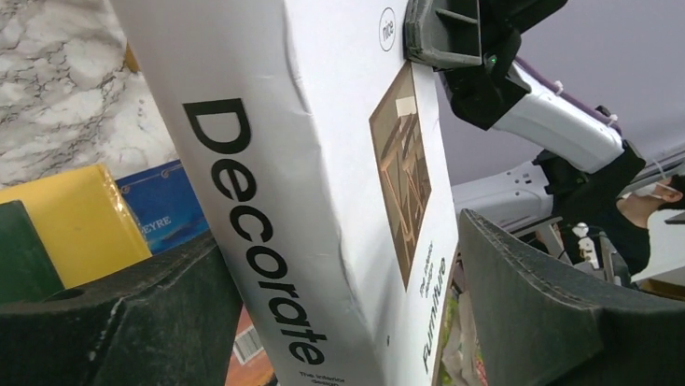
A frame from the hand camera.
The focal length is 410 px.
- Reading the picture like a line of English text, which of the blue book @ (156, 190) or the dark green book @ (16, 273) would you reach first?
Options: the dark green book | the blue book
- the dark green book
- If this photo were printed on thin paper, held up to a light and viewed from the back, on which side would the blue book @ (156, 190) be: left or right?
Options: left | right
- right
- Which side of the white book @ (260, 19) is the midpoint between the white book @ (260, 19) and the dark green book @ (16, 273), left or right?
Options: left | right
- left
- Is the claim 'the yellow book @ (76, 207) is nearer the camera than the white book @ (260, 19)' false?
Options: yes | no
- yes
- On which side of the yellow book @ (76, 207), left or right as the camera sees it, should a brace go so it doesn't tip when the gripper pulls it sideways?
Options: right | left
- right
